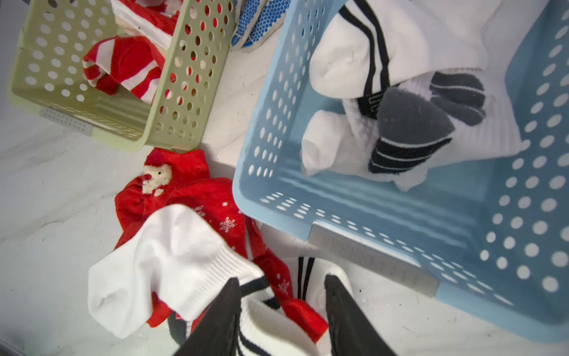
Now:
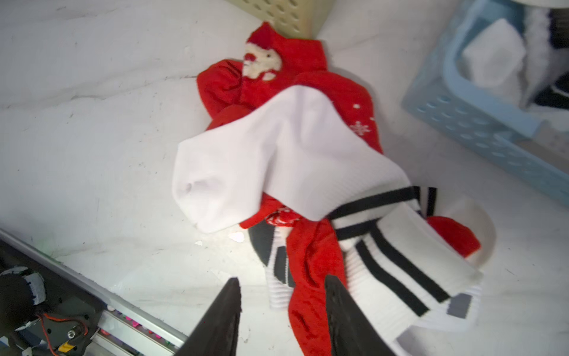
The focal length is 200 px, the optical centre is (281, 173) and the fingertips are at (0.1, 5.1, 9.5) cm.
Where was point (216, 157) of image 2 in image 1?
[119, 272]
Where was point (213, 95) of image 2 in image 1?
[126, 211]
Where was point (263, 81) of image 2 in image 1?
[154, 197]
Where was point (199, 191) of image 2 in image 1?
[110, 303]
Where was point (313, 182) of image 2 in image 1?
[185, 286]
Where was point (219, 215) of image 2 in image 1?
[126, 322]
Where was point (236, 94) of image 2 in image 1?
[142, 207]
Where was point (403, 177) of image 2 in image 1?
[253, 270]
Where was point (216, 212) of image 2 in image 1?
[124, 320]
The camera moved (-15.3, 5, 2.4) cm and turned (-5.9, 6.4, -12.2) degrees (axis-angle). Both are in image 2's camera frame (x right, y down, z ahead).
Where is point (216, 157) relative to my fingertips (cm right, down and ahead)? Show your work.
Match in image 1: (119, 272)
Lens distortion: small
Without the rotation = (119, 272) rotated by (5.9, -6.4, 12.2) degrees = (68, 216)
Shift in x = 68 - 216 = -148 px
Pixels from centre = 68 - 281 = -213 px
Depth = (focal length * move right - pixels from centre * move ahead) / shift = (200 * (-15.3) - (-213) * 2.4) / (-148) = (-3060 - (-511.2)) / (-148) = -2548.8 / (-148) = 17.2 cm
Right of the camera = (x - centre x) * depth / focal length = (216 - 281) * 17.2 / 200 = -5.6 cm
Down from the camera = (y - centre y) * depth / focal length = (157 - 173) * 17.2 / 200 = -1.4 cm
From the fingertips = (right, down, depth) - fingertips = (-5.6, -1.4, 17.2) - (0.1, 5.1, 9.5) = (-5.7, -6.5, 7.7) cm
Between the fingers? no
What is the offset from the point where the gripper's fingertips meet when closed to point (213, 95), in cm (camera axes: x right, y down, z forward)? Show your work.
Match in image 1: (126, 211)
Lens distortion: small
Without the rotation = (126, 211) rotated by (5.9, -6.4, 12.2) degrees = (85, 154)
Shift in x = 85 - 213 = -128 px
Pixels from centre = 85 - 281 = -196 px
Depth = (focal length * move right - pixels from centre * move ahead) / shift = (200 * (-15.3) - (-196) * 2.4) / (-128) = (-3060 - (-470.4)) / (-128) = -2589.6 / (-128) = 20.2 cm
Right of the camera ≈ -6.8 cm
Down from the camera ≈ -7.4 cm
From the fingertips = (right, down, depth) - fingertips = (-6.8, -7.4, 20.2) - (0.1, 5.1, 9.5) = (-6.9, -12.5, 10.7) cm
Between the fingers? no
